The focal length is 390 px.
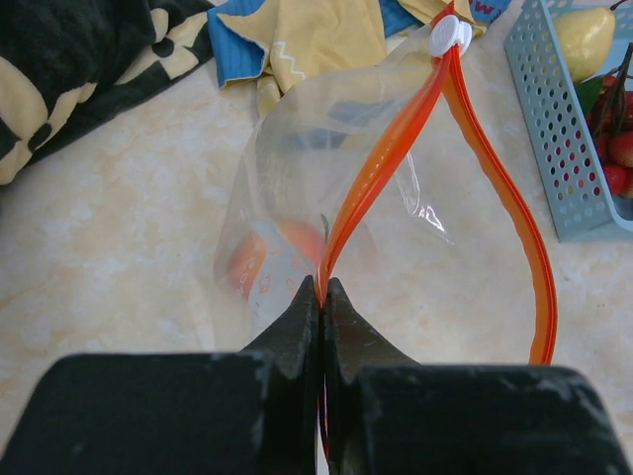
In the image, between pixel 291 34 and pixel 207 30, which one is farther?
pixel 207 30

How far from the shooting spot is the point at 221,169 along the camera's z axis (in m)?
0.399

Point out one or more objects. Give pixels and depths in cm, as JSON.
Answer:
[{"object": "zip-top bag", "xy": [296, 168], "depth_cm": 39.6}, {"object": "zipper", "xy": [368, 188], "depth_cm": 12.9}]

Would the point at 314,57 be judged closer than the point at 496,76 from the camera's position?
Yes

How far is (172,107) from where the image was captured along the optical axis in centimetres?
41.5

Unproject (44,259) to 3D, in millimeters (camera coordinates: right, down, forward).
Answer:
(-259, 20, 356)

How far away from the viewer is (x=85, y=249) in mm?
362

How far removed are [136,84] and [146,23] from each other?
0.062 metres

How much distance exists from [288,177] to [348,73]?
0.126 meters

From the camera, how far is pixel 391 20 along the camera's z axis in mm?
441

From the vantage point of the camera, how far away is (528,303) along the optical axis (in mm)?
386

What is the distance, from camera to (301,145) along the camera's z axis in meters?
0.396

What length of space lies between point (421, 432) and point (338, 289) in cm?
10.1

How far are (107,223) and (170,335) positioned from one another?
0.127 meters

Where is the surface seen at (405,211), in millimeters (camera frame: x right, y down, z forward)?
(87, -28, 404)

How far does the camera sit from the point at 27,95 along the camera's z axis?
304 millimetres

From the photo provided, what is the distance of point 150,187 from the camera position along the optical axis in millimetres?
386

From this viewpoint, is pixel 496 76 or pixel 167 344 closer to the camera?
pixel 167 344
